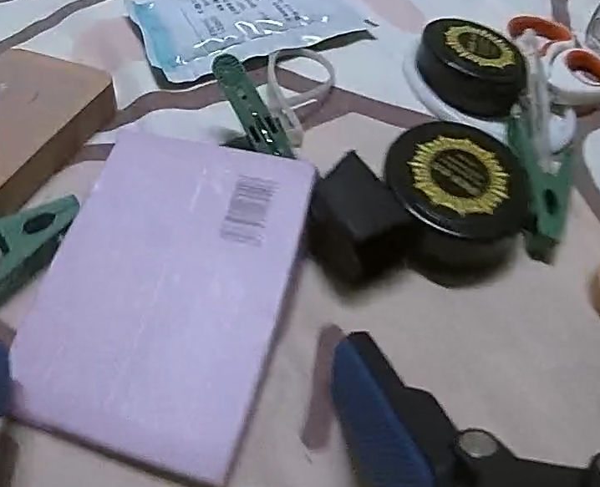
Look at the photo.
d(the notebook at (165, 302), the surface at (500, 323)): 4 inches
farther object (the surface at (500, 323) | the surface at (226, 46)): the surface at (226, 46)
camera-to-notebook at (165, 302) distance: 5 inches
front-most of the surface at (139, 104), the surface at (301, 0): the surface at (139, 104)
